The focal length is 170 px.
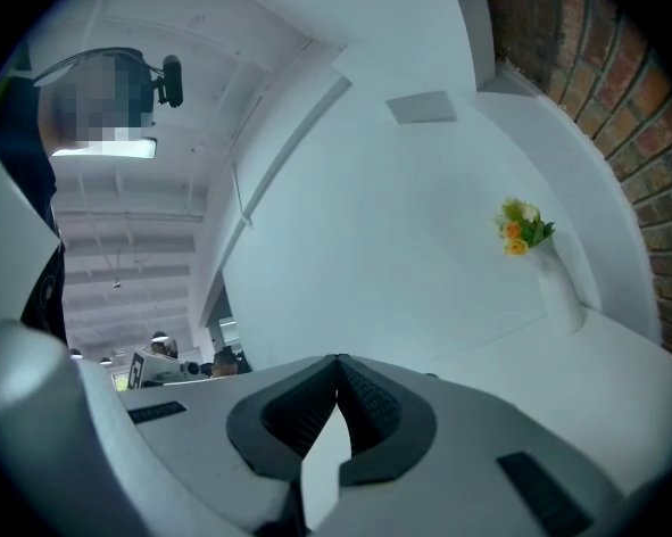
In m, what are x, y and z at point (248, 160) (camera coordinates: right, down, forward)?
(-0.775, -0.943, 1.272)

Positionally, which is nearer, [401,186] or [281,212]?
[401,186]

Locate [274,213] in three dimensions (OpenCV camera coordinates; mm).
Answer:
(-420, -376, 1106)

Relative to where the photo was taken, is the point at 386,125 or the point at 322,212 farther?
the point at 322,212

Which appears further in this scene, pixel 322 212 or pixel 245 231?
pixel 245 231

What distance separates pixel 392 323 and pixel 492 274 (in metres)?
0.397

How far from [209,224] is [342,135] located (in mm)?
2314

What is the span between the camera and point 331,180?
786 mm

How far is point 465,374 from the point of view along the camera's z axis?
469mm

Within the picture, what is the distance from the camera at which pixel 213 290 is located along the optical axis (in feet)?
7.753

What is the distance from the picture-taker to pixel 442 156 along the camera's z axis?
47.0 centimetres

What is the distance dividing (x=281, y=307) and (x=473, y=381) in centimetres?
109.8

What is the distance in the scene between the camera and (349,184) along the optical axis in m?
0.724

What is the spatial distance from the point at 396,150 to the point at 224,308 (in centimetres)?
407.8

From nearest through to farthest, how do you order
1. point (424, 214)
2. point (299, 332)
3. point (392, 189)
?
point (424, 214) < point (392, 189) < point (299, 332)

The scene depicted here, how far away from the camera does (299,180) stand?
3.052 ft

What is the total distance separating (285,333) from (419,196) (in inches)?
43.43

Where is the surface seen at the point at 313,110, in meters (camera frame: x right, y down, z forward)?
(-0.135, -0.902, 0.771)

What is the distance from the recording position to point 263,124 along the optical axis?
112.0 centimetres

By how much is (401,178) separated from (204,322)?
5061mm

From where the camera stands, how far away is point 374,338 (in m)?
0.697

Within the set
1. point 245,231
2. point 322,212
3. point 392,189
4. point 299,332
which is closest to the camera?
point 392,189

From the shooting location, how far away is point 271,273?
1.169 metres
